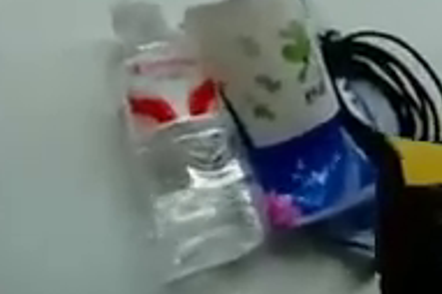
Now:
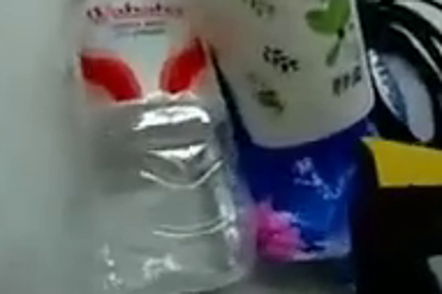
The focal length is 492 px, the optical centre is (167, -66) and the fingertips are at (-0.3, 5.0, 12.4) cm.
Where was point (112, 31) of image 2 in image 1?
[149, 78]
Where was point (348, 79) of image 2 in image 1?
[316, 92]
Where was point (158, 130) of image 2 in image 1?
[188, 143]
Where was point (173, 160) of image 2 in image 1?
[200, 165]
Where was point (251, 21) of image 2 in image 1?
[244, 60]
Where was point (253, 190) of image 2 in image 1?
[262, 182]
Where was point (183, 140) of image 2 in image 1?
[206, 149]
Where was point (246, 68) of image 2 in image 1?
[245, 92]
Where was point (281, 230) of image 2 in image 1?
[285, 208]
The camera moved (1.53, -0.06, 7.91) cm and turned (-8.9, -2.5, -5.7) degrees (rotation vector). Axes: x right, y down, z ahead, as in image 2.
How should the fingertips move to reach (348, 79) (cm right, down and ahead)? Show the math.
Same point in image 1: (316, 92)
Lens distortion: too large to triangulate
Depth by eye ≈ 16.2 cm
Right of the camera ≈ 6.5 cm
Down from the camera ≈ 5.2 cm
Offset = (right, down, depth) − fingertips = (6.5, 5.2, 16.2) − (-0.3, 5.0, 12.4) = (6.8, 0.2, 3.8) cm
Between the fingers? no
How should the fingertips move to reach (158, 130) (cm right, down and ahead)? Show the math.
Same point in image 1: (188, 143)
Lens distortion: too large to triangulate
Depth by eye ≈ 15.7 cm
Right of the camera ≈ -0.3 cm
Down from the camera ≈ 6.6 cm
Offset = (right, down, depth) − fingertips = (-0.3, 6.6, 15.7) − (-0.3, 5.0, 12.4) = (0.0, 1.6, 3.3) cm
Between the fingers? no
